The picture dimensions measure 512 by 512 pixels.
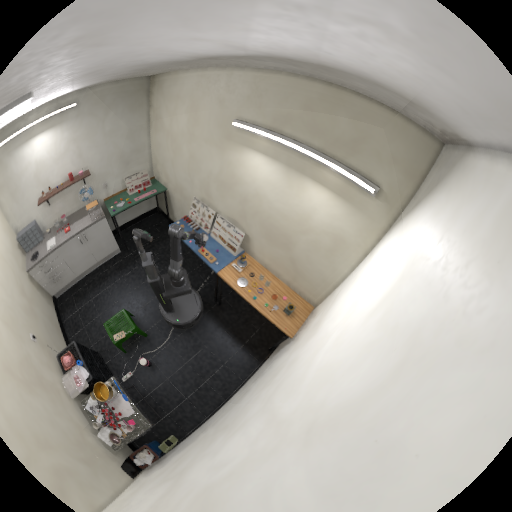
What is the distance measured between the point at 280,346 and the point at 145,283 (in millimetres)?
2068

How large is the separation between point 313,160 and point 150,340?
2.57 m

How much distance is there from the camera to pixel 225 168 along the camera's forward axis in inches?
65.32

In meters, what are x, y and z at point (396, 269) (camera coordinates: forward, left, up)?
(0.538, -0.497, -0.048)

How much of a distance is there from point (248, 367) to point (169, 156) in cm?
297.5

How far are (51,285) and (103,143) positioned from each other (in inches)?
87.78

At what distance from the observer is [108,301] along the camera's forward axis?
2.10 meters

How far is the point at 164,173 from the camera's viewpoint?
251.7 cm

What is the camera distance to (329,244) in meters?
1.37

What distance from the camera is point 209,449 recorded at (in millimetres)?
574

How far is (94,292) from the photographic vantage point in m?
2.10

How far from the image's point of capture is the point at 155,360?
183.3 centimetres

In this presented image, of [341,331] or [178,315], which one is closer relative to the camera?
[341,331]

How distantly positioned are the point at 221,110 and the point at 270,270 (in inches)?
66.07

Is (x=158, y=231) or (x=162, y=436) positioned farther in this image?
(x=158, y=231)

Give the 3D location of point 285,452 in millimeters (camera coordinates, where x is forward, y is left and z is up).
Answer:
(257, -67, -446)

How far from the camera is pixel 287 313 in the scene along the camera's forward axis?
1749 millimetres

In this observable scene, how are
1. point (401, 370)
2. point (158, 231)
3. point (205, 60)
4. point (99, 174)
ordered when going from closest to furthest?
1. point (401, 370)
2. point (205, 60)
3. point (99, 174)
4. point (158, 231)

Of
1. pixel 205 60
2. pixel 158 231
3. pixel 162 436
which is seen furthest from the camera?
pixel 158 231

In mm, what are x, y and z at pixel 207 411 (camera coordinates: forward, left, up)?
(1594, 555, -1779)

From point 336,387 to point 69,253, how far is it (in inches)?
124.70

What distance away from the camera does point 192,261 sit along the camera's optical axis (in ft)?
9.39

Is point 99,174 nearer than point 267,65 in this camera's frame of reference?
No
